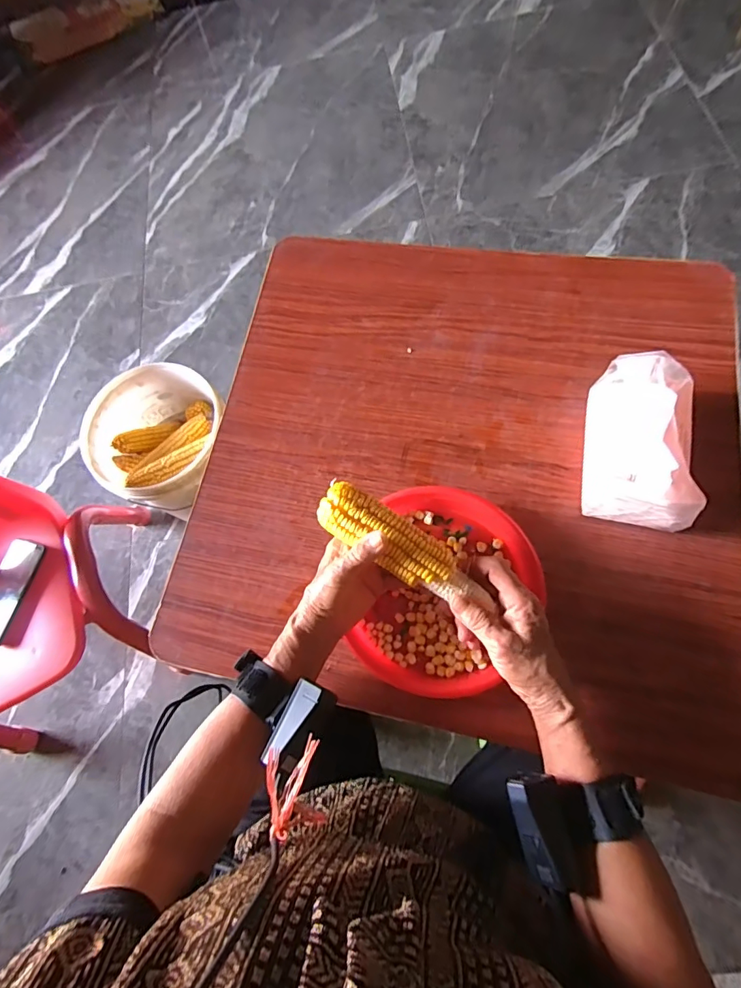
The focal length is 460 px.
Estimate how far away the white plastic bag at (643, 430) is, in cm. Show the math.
Opposite edges: (652, 351), (652, 529)
Actual size ~ 18.0 cm
Apparent size = 529 - 351 = 178 px
Depth = focal length * actual size / apparent size = 460 * 18.0 / 178 = 46.5 cm
